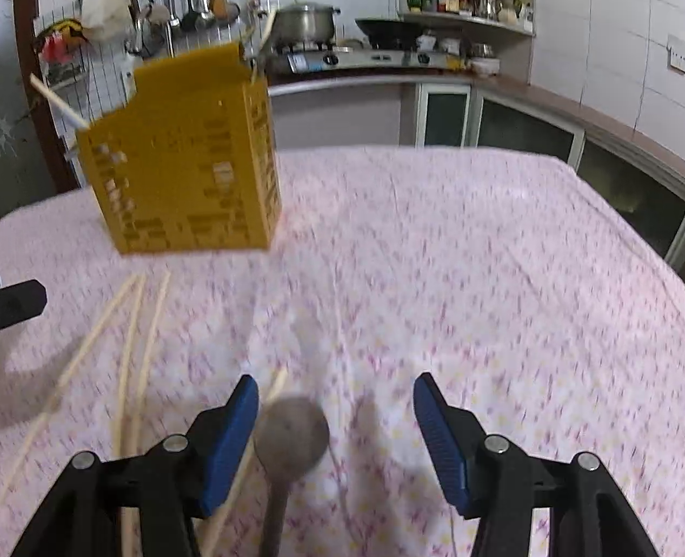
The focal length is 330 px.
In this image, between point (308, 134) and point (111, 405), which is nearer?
point (111, 405)

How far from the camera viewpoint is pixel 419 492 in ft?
0.406

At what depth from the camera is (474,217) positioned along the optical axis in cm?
28.6

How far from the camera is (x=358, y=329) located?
19.7 cm

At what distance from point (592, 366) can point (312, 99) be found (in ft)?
3.556

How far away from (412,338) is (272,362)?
82 millimetres

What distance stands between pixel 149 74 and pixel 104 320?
216 mm

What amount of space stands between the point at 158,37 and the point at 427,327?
56.79 inches

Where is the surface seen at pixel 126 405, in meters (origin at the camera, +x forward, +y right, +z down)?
(0.154, -0.126, 0.073)

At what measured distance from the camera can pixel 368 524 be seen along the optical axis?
0.374 feet

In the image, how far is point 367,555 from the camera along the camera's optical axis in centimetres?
10.3

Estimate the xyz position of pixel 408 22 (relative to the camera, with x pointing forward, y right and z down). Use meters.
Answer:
(1.047, 0.275, -1.049)

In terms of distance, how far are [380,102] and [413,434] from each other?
1231mm

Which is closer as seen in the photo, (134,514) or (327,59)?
(134,514)

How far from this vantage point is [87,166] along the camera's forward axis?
202 millimetres

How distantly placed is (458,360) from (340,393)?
6.9 centimetres

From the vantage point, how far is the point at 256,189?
22.8 cm

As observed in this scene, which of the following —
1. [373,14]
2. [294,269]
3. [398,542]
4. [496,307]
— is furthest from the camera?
[373,14]

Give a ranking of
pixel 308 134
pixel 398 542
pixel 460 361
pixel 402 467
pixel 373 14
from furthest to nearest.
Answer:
pixel 373 14
pixel 308 134
pixel 460 361
pixel 402 467
pixel 398 542

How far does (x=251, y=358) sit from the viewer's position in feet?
0.599

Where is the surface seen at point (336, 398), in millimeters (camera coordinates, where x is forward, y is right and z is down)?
(162, -3, 61)

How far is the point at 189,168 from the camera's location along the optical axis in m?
0.214

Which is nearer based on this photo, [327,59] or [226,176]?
[226,176]
